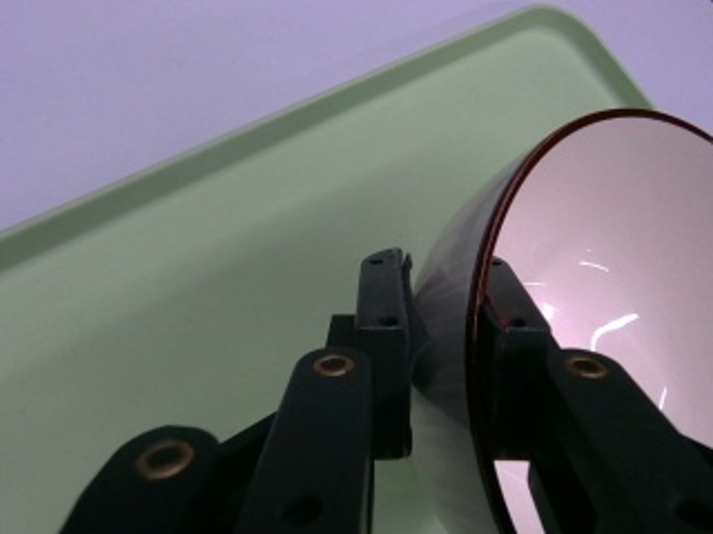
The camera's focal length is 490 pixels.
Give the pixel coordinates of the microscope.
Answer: Microscope not visible.
